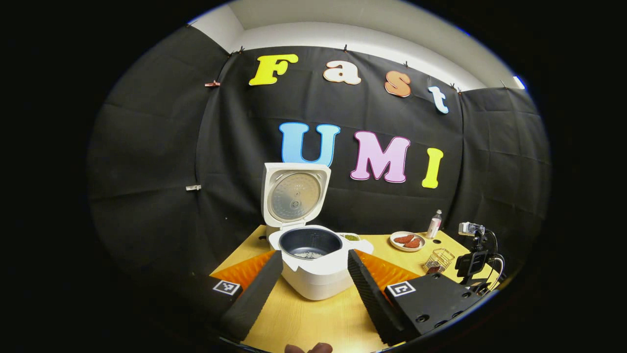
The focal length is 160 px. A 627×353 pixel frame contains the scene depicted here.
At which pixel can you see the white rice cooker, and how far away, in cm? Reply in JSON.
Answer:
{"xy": [313, 277], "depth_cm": 27.7}

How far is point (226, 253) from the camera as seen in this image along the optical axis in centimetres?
82.5

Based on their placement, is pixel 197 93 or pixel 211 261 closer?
pixel 197 93

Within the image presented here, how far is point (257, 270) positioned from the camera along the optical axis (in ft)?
0.326

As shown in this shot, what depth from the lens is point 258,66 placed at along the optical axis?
0.723 m

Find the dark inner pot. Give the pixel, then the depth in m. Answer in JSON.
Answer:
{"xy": [310, 243], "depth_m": 0.540}

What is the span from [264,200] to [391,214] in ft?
2.504

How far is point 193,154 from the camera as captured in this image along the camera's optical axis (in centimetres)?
69.9

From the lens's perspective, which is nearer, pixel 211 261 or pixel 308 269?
pixel 308 269

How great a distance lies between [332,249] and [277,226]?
21.4 cm

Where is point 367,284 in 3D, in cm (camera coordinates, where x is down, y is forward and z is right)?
(8.1, 7.9, 3.6)

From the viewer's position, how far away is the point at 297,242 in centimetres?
51.9

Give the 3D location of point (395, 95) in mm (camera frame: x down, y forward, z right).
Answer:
(-605, 759, 515)

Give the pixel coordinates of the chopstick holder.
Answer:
(441, 258)

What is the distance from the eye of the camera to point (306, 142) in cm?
80.1

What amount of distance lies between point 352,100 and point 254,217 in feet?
3.130

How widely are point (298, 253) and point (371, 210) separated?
1.732 feet

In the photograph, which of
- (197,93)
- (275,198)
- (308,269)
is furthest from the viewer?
(197,93)

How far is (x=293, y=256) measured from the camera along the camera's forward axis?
1.243 feet

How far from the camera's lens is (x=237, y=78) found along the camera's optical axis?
0.728m
